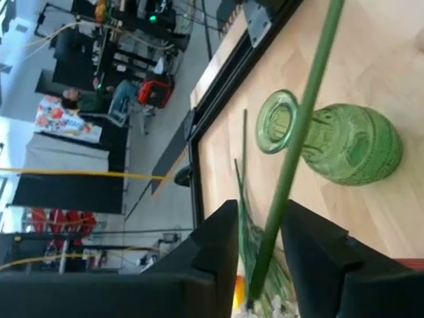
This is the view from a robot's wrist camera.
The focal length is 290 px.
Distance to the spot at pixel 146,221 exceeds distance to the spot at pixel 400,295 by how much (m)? 4.42 m
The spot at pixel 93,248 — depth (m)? 3.08 m
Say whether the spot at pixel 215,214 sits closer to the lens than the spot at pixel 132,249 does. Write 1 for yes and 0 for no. 1
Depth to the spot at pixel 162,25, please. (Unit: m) 4.54 m
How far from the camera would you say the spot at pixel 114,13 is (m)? 4.24 m
